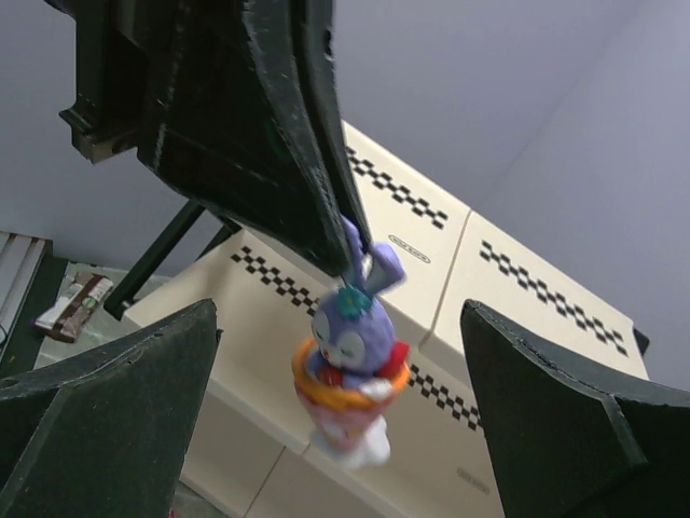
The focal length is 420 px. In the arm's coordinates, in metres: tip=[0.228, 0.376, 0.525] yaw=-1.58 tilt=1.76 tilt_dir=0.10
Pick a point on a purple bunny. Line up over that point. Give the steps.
Purple bunny: pixel (353, 329)
Spot straight below the gripper: (287, 382)
Gap right in the picture ≈ 0.013 m
Gap up in the picture ≈ 0.006 m
Picture right, in the arm's axes = (cos(yaw), sin(yaw)) = (cos(-1.58), sin(-1.58)) = (-0.009, -1.000)
Picture up, in the arm's axes = (-sin(yaw), cos(yaw)) = (1.000, -0.009)
Move = gap right * picture right + gap up * picture up = 0.013 * (-0.009, -1.000) + 0.006 * (1.000, -0.009) = (0.006, -0.013) m
Goal = tip + move = (0.228, 0.376) + (0.006, -0.013) = (0.234, 0.363) m
Distance to move = sqrt(0.006^2 + (-0.013)^2) = 0.014 m
Already lined up (within 0.02 m)? 0.014 < 0.02, so yes
